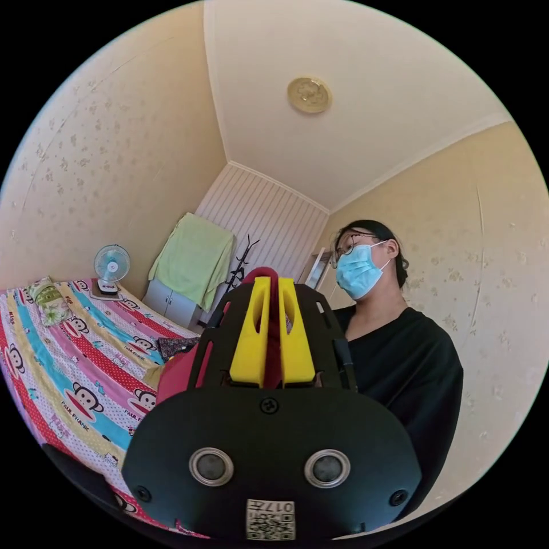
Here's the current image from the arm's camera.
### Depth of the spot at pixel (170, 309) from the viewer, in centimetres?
188.2

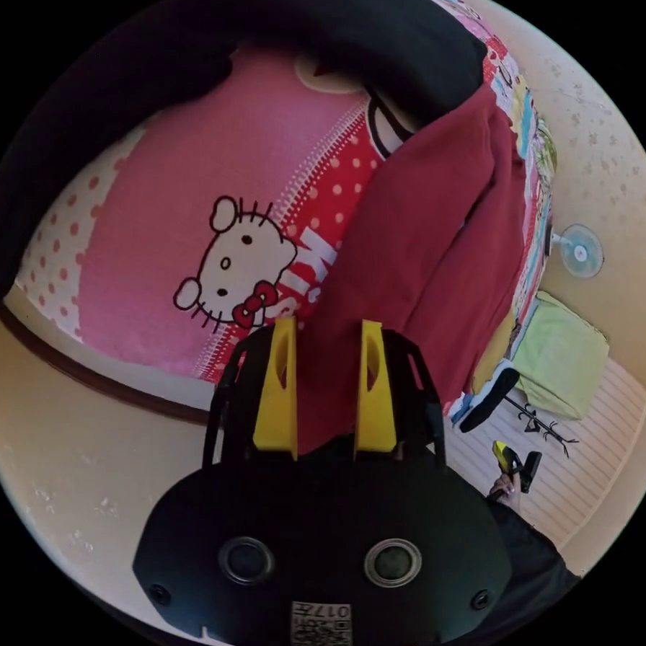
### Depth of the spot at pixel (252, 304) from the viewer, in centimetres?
12.5

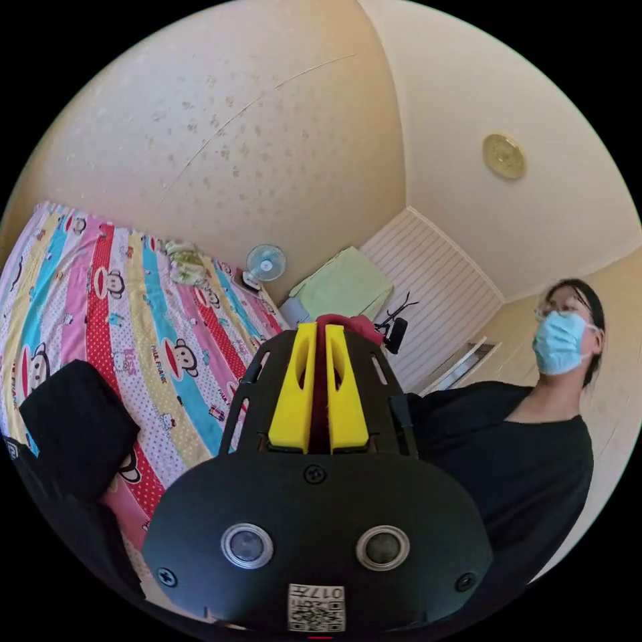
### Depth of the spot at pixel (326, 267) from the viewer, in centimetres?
241.6

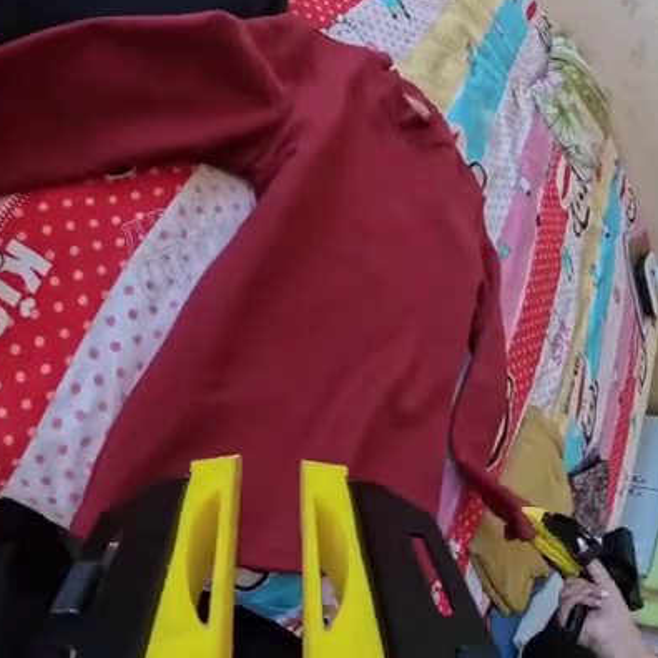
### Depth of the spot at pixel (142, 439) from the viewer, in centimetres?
29.7

